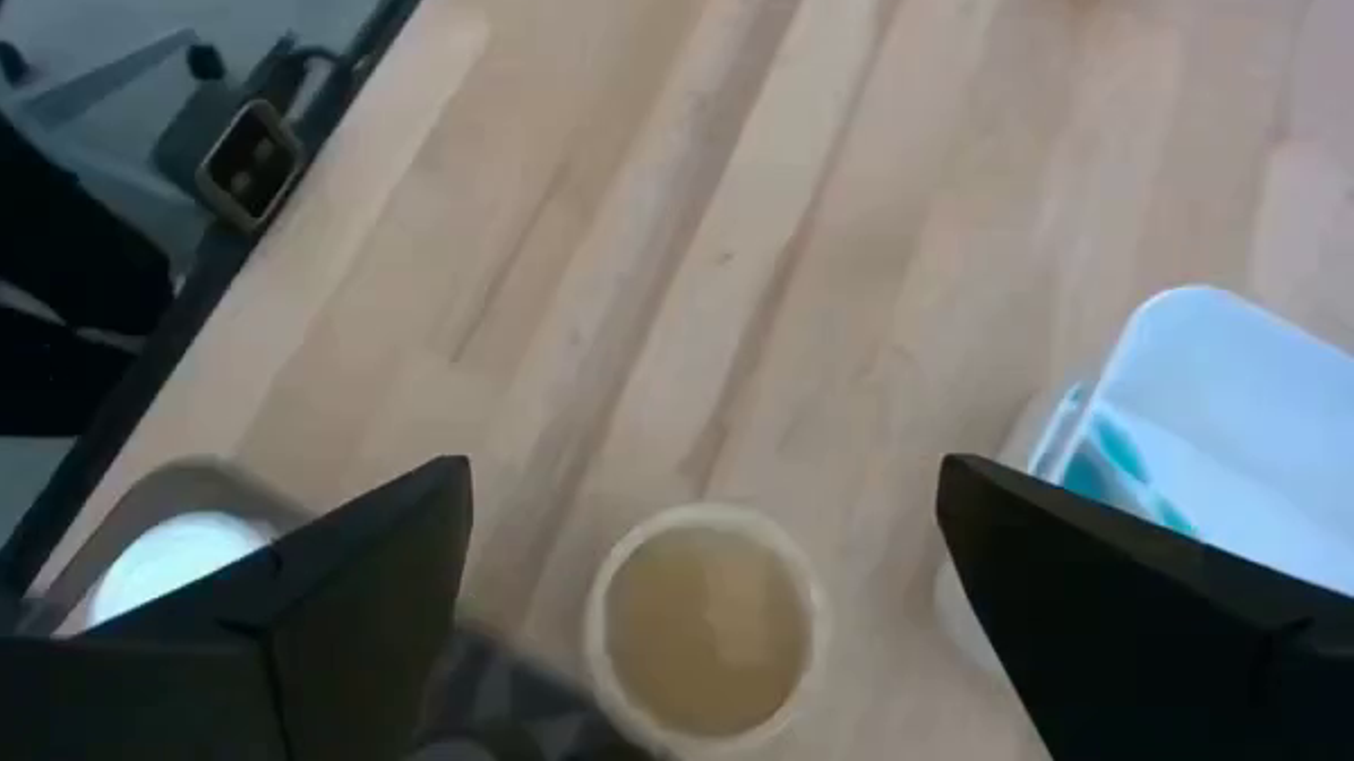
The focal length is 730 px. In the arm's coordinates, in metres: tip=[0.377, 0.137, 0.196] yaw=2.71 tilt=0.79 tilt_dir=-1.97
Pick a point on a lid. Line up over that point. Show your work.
Lid: pixel (703, 612)
Where the gripper would land: (684, 570)
Error right in the image ≈ 0.005 m
Error up in the image ≈ -0.010 m
Image right, in the arm's axes = (cos(yaw), sin(yaw)) = (cos(2.71), sin(2.71)) = (-0.908, 0.418)
Image up, in the arm's axes = (-sin(yaw), cos(yaw)) = (-0.418, -0.908)
Move = error right × image right + error up × image up = 0.005 × (-0.908, 0.418) + (-0.010) × (-0.418, -0.908) = (0.000, 0.011) m
Goal = tip + move = (0.377, 0.137) + (0.000, 0.011) = (0.377, 0.148) m
Distance to move = √(0.000² + 0.011²) = 0.011 m
Already lined up (within 0.02 m)? 0.011 < 0.02, so yes
